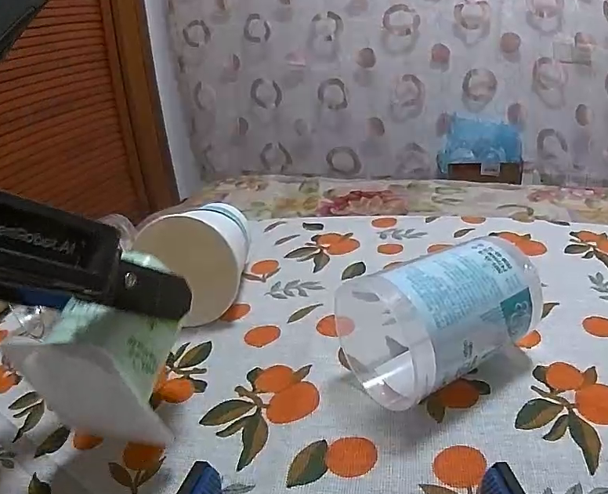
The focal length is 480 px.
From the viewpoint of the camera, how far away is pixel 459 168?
6.172ft

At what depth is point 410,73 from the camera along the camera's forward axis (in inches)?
78.59

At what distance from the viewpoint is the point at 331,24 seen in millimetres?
2010

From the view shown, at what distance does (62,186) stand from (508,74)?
1.727m

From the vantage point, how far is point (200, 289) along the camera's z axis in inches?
11.04

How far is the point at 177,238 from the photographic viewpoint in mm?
273

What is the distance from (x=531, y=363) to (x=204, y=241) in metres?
0.186

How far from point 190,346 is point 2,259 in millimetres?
171

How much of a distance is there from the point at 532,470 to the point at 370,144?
210.9 centimetres

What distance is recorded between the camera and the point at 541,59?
1770 mm

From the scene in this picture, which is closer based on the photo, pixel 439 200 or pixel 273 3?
pixel 439 200

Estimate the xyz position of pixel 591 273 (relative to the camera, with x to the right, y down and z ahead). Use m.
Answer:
(0.188, 0.010, 0.279)

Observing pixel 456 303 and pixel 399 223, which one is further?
pixel 399 223

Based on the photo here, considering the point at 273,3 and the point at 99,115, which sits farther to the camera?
the point at 273,3

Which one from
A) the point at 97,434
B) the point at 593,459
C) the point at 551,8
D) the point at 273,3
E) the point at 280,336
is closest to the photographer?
the point at 593,459

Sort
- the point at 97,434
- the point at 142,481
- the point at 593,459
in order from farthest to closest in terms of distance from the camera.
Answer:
the point at 97,434 → the point at 142,481 → the point at 593,459

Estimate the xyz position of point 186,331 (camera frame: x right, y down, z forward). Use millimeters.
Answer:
(-71, 49, 284)

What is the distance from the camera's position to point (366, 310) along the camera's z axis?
20.0cm

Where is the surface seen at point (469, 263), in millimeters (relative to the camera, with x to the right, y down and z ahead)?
(69, 5, 194)

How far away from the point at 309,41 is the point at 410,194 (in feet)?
3.631

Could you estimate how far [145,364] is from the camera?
180 millimetres

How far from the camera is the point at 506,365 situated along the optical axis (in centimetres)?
20.9

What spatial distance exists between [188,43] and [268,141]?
2.179 ft
